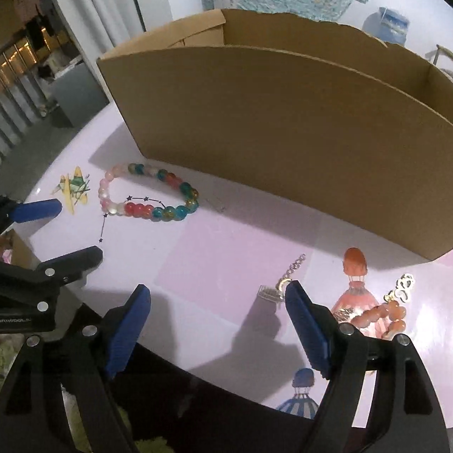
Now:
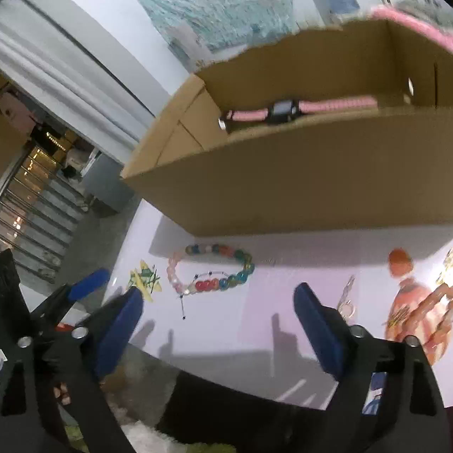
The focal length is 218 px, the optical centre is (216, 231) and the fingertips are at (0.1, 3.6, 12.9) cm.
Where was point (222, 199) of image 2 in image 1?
[198, 117]
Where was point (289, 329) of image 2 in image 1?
[218, 286]
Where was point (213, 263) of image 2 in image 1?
[154, 189]
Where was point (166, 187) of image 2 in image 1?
[143, 84]
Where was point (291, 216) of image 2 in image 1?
[260, 168]
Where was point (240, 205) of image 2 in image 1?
[213, 131]
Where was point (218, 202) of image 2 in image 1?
[192, 118]
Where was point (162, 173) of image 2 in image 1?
[150, 62]
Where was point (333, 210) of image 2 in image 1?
[307, 180]
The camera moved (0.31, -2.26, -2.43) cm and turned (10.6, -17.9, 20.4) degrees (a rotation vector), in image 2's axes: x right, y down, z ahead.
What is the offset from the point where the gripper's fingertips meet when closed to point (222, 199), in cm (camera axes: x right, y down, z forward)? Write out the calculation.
In image 1: (198, 117)
Lens distortion: too large to triangulate
Estimated depth ~ 16.3 cm
Right of the camera = (x - centre x) * depth / focal length = (222 - 216) * 16.3 / 218 = 0.4 cm
Down from the camera = (y - centre y) * depth / focal length = (199 - 231) * 16.3 / 218 = -2.4 cm
Offset = (right, down, depth) - fingertips = (0.4, -2.4, 16.3) - (0.1, 3.6, 12.9) = (0.3, -6.0, 3.4) cm
Between the fingers? no
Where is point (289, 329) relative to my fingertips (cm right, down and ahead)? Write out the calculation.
In image 1: (218, 286)
Lens distortion: too large to triangulate
Estimated depth ~ 14.0 cm
Right of the camera ~ 5.3 cm
Down from the camera ~ 7.1 cm
Offset = (right, down, depth) - fingertips = (5.3, 7.1, 14.0) - (0.1, 3.6, 12.9) = (5.2, 3.5, 1.1) cm
Between the fingers? no
